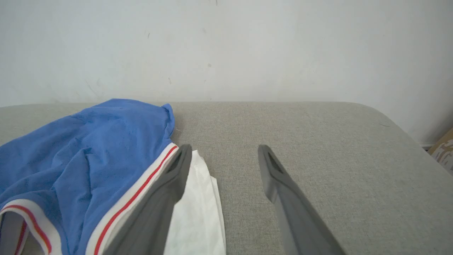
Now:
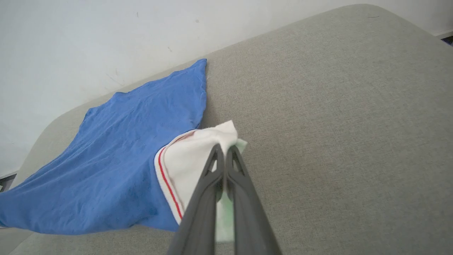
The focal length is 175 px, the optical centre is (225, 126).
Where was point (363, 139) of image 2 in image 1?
out of view
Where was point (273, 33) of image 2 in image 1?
[286, 106]
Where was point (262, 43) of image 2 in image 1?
[274, 114]
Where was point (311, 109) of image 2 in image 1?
[336, 227]
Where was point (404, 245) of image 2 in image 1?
out of view
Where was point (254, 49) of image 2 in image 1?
[266, 118]
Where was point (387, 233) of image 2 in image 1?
out of view
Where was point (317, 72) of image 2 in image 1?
[339, 174]
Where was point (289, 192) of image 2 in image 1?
out of view
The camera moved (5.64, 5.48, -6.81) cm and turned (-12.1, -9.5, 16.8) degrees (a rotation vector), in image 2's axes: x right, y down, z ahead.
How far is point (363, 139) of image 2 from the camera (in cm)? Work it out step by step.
In image 1: out of view, so can't triangulate
Depth ≈ 21.3 cm
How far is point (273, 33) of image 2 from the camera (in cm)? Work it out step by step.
In image 1: (286, 106)
Lens distortion: small
With the camera's turn undone = (286, 106) rotated by (12.1, 9.5, -16.8) degrees = (310, 40)
Parallax in x = 310 − 273 = 37 px
Pixels from centre = 310 − 225 = 85 px
Depth = (focal length × move right − pixels from centre × move ahead) ÷ parallax = (175 × 5.64 − 85 × (-6.81)) ÷ 37 = (987 − (-578.85)) ÷ 37 = 1565.85 ÷ 37 = 42.3 cm
